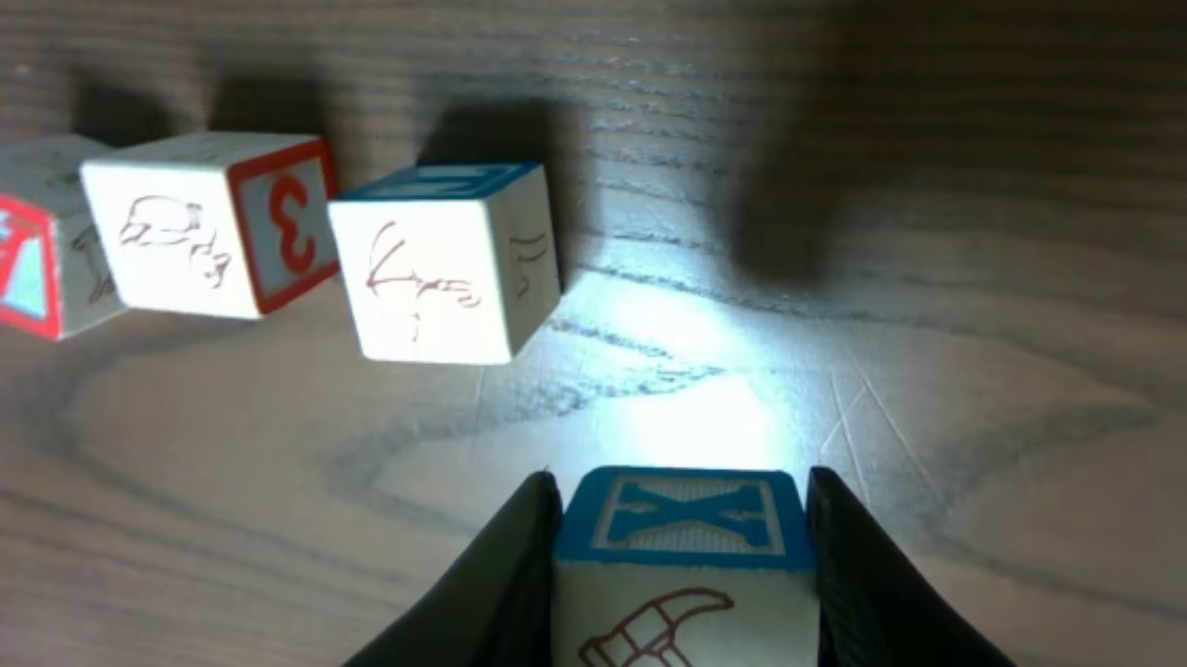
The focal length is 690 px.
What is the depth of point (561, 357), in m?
0.155
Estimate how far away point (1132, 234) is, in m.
0.123
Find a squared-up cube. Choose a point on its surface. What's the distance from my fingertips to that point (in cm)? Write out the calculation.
Where the fingertips would meet: at (671, 535), depth ≈ 9.5 cm
Squared-up cube: at (682, 553), depth ≈ 7.9 cm
Forward = object depth - fingertip depth = 7.9 - 9.5 = -1.6 cm
Right of the fingertips ≈ 0.1 cm
Down from the fingertips ≈ -0.4 cm
Distance = √(forward² + right² + down²) = √((-1.6)² + 0.1² + (-0.4)²) = 1.7 cm
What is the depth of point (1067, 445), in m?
0.140
